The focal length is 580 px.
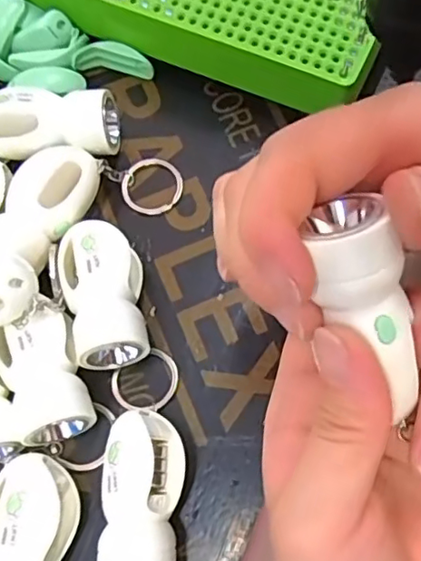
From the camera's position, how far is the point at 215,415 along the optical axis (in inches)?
10.08

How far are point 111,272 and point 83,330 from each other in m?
0.028

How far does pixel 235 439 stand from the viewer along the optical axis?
252 mm

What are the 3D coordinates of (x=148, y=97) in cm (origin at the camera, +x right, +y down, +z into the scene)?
(-3.0, -9.4, 31.8)

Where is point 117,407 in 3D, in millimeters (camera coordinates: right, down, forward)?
(-40, 58, 261)

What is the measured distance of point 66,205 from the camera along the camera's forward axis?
27.8 centimetres

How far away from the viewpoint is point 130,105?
0.317 meters

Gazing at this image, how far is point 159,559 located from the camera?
0.706 feet

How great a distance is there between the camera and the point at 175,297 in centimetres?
27.7

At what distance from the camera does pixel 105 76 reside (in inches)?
12.93

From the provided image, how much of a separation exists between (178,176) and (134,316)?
8.2 cm

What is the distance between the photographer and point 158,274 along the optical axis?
28.3 centimetres

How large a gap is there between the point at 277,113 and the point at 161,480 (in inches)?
7.44

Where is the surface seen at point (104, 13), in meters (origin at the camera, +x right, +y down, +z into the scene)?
(-0.048, -0.127, 0.300)

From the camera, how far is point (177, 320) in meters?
0.274
